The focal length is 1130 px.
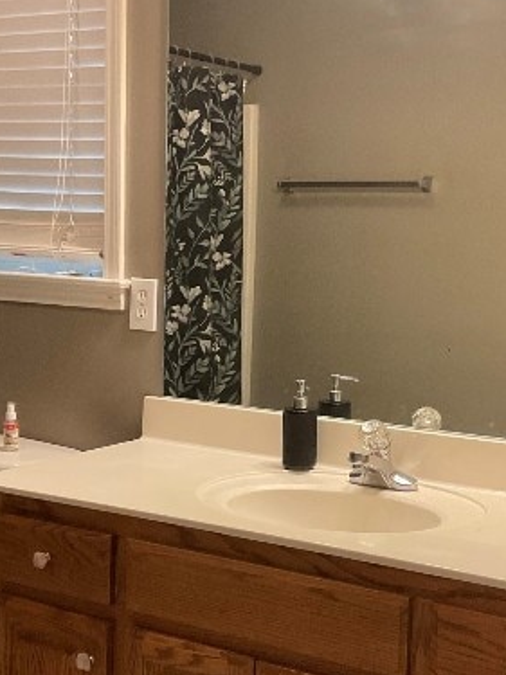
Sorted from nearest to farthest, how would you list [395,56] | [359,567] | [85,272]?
[359,567], [395,56], [85,272]

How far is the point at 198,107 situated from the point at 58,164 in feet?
1.45

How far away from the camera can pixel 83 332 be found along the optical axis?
2779mm

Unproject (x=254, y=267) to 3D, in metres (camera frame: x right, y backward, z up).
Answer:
(0.01, -2.49, 0.15)

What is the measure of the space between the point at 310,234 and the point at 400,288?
0.81ft

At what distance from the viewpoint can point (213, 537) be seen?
194 centimetres

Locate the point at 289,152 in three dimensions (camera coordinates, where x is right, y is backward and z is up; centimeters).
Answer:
(8, -243, 40)

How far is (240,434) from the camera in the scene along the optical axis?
2.51 meters

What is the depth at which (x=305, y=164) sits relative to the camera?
94.8 inches

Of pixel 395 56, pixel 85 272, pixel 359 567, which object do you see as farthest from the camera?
pixel 85 272

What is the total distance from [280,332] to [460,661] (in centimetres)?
95

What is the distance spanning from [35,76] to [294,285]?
0.91 meters

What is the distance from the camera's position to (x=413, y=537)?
1.83 meters

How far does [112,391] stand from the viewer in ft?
8.96

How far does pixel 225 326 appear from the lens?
2.56 meters

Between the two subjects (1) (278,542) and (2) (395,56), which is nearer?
(1) (278,542)

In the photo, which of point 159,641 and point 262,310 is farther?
point 262,310

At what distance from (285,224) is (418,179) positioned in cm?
33

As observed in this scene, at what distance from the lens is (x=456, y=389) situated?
87.4 inches

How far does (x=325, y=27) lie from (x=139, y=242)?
670 mm

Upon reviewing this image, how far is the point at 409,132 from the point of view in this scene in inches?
88.9

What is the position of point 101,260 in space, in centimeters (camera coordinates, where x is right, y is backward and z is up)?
(-36, -273, 18)

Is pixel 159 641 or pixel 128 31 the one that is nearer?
pixel 159 641
